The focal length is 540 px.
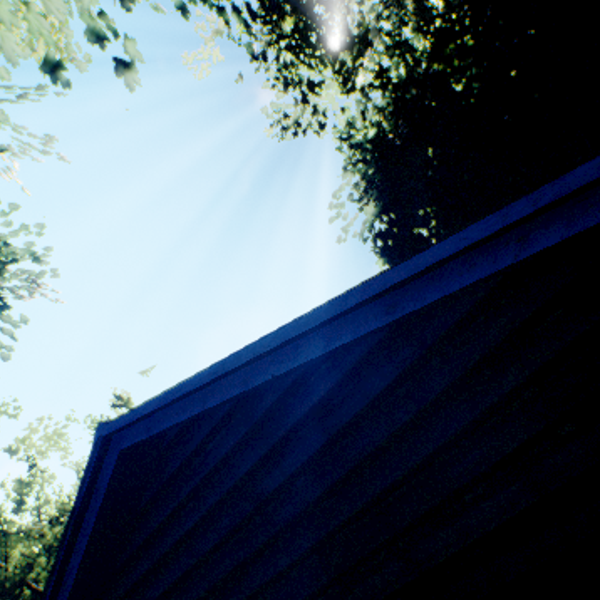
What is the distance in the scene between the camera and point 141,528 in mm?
4477

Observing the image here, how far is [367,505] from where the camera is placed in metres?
3.11

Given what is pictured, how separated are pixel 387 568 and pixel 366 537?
0.21 m

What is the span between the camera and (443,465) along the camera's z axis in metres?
2.84

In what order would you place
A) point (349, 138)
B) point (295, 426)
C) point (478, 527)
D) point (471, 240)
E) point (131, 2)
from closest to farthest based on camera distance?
1. point (471, 240)
2. point (478, 527)
3. point (295, 426)
4. point (131, 2)
5. point (349, 138)

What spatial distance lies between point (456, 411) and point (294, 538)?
1.45 meters

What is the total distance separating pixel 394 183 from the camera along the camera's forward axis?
16006 millimetres

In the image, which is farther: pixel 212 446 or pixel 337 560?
pixel 212 446

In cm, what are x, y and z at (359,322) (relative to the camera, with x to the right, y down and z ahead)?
(29, 12, 265)

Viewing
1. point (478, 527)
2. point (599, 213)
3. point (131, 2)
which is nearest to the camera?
point (599, 213)

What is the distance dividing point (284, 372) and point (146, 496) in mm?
2354

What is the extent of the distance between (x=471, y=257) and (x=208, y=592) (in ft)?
10.6

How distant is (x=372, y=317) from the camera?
8.53 feet

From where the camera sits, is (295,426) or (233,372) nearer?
(233,372)

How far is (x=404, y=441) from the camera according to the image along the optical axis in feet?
9.84

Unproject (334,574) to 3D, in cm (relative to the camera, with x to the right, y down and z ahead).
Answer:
(22, 173, 321)

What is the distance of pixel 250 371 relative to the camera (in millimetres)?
3084

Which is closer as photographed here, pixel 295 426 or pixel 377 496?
pixel 377 496

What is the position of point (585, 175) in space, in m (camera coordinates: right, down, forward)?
(1.02, -0.43, 2.00)

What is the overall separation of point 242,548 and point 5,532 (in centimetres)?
2027

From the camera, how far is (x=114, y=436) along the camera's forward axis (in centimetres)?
391

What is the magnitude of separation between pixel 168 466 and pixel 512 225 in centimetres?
333

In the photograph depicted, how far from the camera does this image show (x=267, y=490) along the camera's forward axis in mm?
3610
